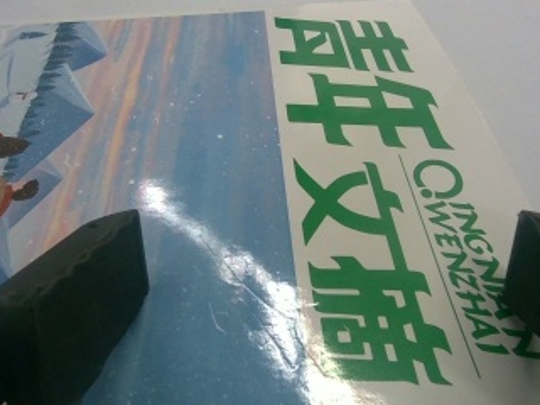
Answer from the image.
How far away does the glossy cover located at x=215, y=210 sit from the point where this was shot?
Options: 11.1 cm | 6.0 cm
11.1 cm

Need depth of the spot at x=34, y=215 from the camera.
Options: 2.7 cm | 5.5 cm | 11.3 cm
11.3 cm

How far is the spot at x=240, y=149 from where the picture was taken?
Options: 12.4 cm | 7.3 cm | 21.0 cm | 35.8 cm
12.4 cm

When you look at this picture and think about how far things are from the camera, which would you say is nearer, the spot at x=122, y=43 or the spot at x=375, y=333?
Options: the spot at x=375, y=333 | the spot at x=122, y=43
the spot at x=375, y=333

depth from camera for the spot at x=388, y=113
Options: 5.3 cm | 13.0 cm | 8.3 cm | 3.4 cm
13.0 cm

